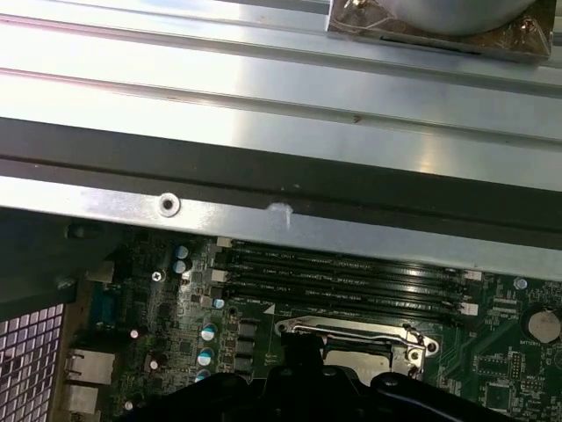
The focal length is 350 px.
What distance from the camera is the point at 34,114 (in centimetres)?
23.6

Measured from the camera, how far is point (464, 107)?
0.808 feet

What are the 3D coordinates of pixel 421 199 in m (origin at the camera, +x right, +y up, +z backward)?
(0.028, 0.003, -0.070)

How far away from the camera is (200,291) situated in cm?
21.8

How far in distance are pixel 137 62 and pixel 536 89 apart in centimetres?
28.4

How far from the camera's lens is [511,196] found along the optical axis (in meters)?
0.07

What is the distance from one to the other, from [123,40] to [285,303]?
0.21 metres

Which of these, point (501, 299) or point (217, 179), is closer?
point (217, 179)

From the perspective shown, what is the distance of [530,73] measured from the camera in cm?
24.9

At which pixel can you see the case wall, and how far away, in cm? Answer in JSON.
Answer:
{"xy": [264, 132], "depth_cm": 24.5}

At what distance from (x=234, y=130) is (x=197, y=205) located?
7.19 inches

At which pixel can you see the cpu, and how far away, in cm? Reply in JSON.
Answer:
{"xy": [351, 356], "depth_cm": 20.9}

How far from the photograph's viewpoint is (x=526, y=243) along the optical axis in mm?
71

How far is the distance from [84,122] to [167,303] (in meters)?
0.14

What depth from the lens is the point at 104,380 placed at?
0.19 meters

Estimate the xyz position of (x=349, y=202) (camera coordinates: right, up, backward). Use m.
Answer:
(0.014, 0.003, -0.071)

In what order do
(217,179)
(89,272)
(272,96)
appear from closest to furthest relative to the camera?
(217,179), (89,272), (272,96)

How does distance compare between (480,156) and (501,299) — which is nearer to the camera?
(501,299)

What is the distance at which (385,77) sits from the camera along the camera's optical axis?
0.25m
